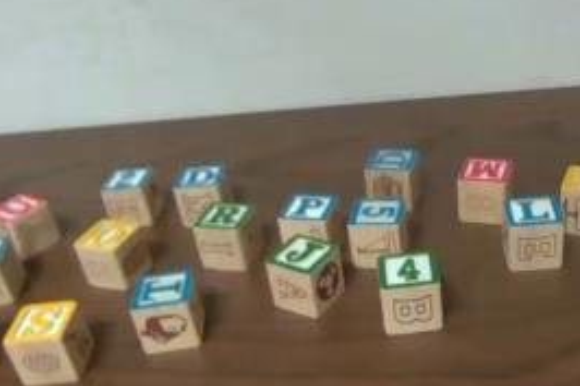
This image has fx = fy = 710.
Prompt: Compared with panning left, does panning the camera right carry more or less chance of the green-faced cube located at (411,280) blocking the middle of the view?
1: more
2: less
Response: 1

Prompt: If you stood in front of the camera facing into its lens, which hand would be on the side of the green-faced cube located at (411,280): left or right?
1: right
2: left
Response: 2

